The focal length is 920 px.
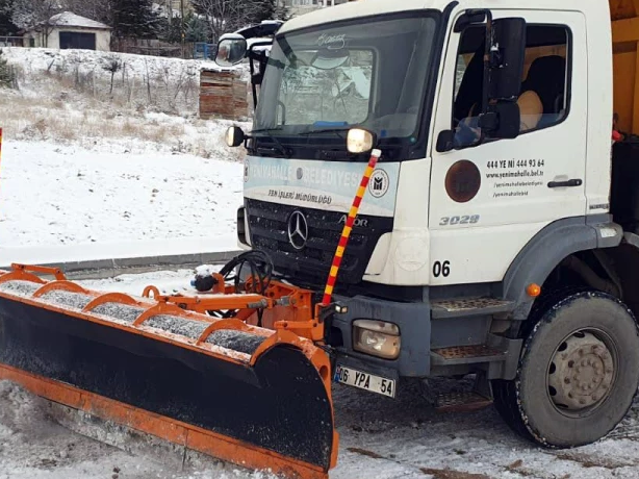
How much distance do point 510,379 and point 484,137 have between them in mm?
1412

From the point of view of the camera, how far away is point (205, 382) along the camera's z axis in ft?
15.5

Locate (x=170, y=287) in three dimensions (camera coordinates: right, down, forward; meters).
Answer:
(-1.73, 0.56, 10.55)

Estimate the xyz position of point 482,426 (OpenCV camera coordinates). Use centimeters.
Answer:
(108, 124, 607)

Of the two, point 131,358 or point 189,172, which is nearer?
point 131,358

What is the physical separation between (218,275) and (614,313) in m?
2.54

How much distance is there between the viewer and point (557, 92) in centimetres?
538

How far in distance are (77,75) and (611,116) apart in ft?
106

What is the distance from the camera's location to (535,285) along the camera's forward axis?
5140 mm

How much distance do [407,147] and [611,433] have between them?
2.51m

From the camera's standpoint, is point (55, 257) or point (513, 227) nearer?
point (513, 227)

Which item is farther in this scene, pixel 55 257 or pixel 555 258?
pixel 55 257

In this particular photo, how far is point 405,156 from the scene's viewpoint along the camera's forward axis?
16.0 ft

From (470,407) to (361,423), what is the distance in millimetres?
856

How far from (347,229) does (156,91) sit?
31767mm

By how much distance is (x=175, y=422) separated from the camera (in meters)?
4.94

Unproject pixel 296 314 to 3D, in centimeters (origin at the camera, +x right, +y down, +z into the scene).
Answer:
(-13, 42, 510)

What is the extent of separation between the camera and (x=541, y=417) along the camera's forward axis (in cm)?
540

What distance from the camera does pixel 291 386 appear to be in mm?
4277

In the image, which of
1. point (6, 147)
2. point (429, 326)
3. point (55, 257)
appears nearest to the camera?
point (429, 326)

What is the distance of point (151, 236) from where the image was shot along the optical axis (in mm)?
13983

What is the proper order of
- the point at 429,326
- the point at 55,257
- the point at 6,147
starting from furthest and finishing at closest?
1. the point at 6,147
2. the point at 55,257
3. the point at 429,326

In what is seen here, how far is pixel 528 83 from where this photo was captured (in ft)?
17.7
